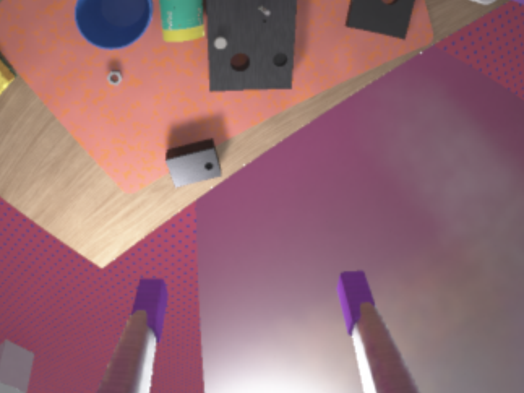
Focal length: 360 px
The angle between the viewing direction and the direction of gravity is 39 deg.
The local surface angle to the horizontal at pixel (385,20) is 0 deg.
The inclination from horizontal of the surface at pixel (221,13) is 0 deg.
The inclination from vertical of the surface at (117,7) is 90 deg.
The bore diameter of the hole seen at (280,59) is 2 cm.
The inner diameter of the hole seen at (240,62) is 3 cm.
